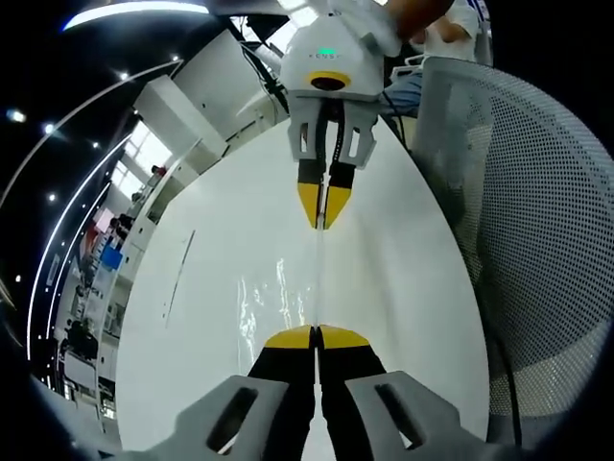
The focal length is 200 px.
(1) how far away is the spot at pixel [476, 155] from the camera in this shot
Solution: 6.1 in
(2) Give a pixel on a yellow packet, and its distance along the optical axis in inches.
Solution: There isn't a yellow packet in this view.
